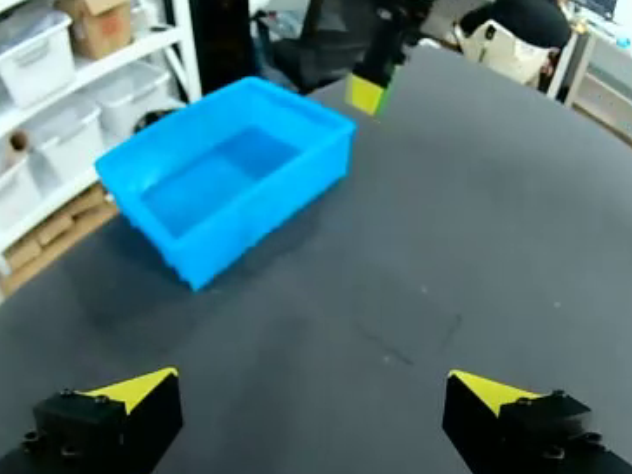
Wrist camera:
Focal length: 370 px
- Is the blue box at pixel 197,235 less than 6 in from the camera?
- No
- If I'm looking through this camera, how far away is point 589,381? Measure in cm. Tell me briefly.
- Point 589,381 has a depth from the camera of 26 cm.
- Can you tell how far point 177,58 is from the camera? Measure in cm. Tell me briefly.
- Point 177,58 has a depth from the camera of 144 cm.
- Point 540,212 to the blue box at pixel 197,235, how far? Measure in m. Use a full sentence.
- In the real scene, point 540,212 and the blue box at pixel 197,235 are separated by 0.40 m, point to point.
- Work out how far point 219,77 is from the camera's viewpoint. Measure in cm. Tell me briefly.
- The camera is separated from point 219,77 by 165 cm.
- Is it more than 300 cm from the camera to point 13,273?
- No
